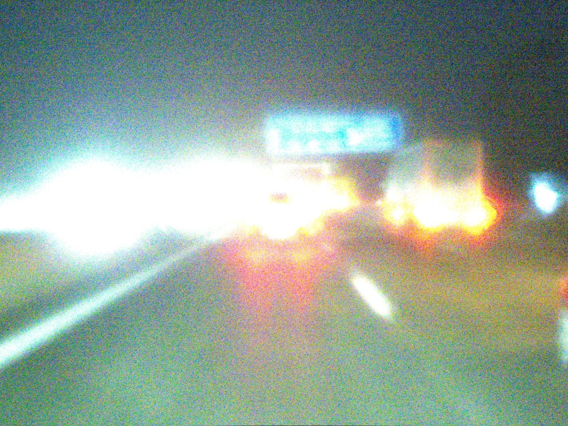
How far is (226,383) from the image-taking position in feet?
31.7

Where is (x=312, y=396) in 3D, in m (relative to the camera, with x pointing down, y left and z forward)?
(1.37, -0.22, 9.21)

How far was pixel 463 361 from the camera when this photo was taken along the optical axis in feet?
36.8

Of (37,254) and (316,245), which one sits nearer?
(37,254)

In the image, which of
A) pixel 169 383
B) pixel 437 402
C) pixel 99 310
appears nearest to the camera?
pixel 437 402

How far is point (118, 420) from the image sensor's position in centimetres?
818

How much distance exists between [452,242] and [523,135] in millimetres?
5333

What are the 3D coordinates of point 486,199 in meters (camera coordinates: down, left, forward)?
(-0.57, -8.51, 51.02)

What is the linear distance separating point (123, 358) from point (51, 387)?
1905 millimetres

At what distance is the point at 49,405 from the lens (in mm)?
8668

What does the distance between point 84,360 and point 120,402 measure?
205cm

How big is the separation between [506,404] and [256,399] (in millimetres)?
1836

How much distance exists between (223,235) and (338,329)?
19.5 meters

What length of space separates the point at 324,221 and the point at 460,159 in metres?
19.2

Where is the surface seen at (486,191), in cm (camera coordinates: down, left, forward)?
(-91, -849, 5101)

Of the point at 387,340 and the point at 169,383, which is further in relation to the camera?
the point at 387,340

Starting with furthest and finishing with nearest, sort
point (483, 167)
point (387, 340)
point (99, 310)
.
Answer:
point (483, 167) → point (99, 310) → point (387, 340)

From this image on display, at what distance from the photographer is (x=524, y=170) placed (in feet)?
167

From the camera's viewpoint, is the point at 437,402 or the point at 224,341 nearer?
the point at 437,402

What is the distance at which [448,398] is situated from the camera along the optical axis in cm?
899

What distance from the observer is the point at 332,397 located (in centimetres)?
928

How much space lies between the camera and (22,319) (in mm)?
14542

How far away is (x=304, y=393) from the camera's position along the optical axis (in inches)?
367
